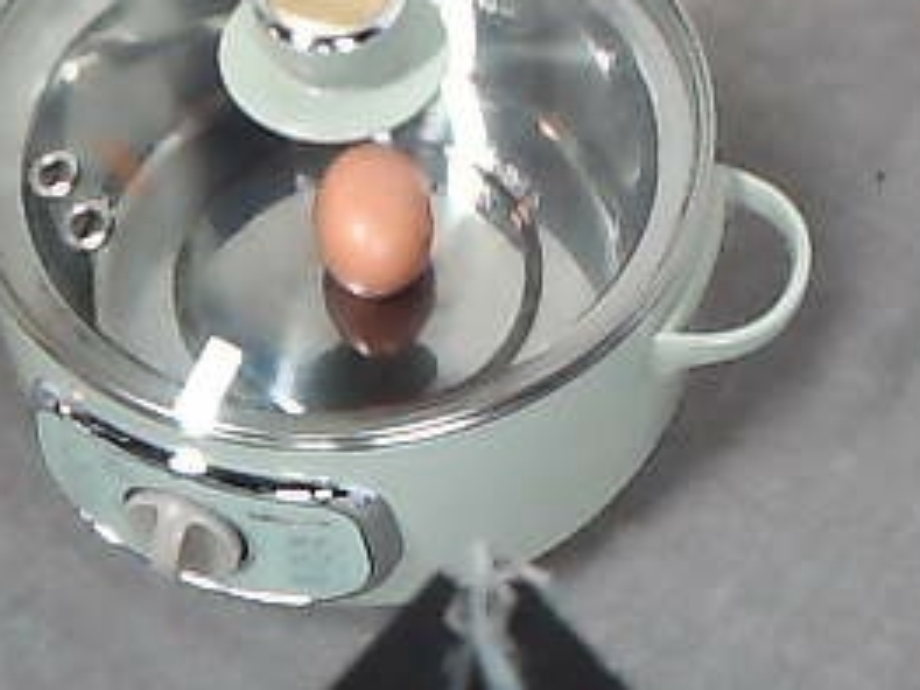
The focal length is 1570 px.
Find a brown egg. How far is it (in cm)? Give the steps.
Location: (376, 201)
Endpoints: (316, 220), (432, 220)
Span in pixels = 432 - 316 = 116 px
Actual span ≈ 3.9 cm
Depth = focal length * actual span / span in pixels = 1570 * 3.9 / 116 = 52.8 cm
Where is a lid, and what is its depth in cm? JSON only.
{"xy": [292, 8], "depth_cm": 44.7}
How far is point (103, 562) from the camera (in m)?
0.559
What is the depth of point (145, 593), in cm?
55.3
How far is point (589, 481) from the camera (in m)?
0.509
